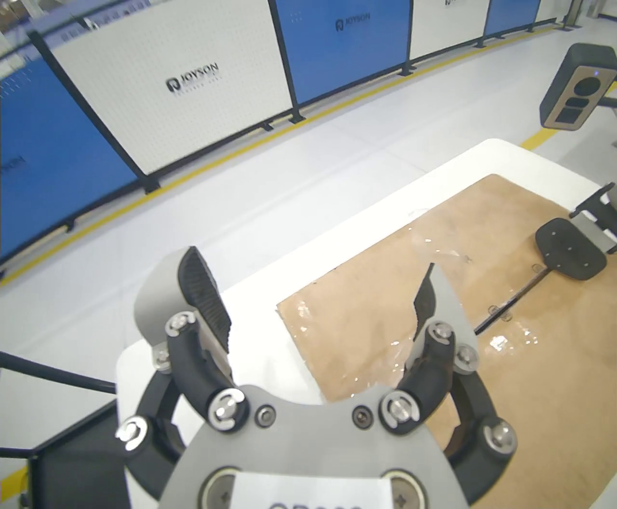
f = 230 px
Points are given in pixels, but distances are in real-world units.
The distance separating the spot at pixel <252, 40> and the spot at pixel <156, 182> is roughly 1.42m.
A straight line from the spot at pixel <258, 451> to the spot at pixel <154, 293> would be 0.06m long.
The distance between the lens and the spot at pixel <252, 40> is 1.70m.
Weighing the spot at pixel <97, 467> against the spot at pixel <258, 451> for camera distance, the nearer is the spot at pixel <258, 451>.
The photo places the spot at pixel <343, 158> at a depth of 1.76m.
The estimated depth of the spot at pixel <154, 293> from the camera is 0.08m.
The distance of the spot at pixel <343, 158> from the spot at pixel <154, 28> is about 1.54m.
The spot at pixel <154, 28> lies at roughly 1.37m from the camera.
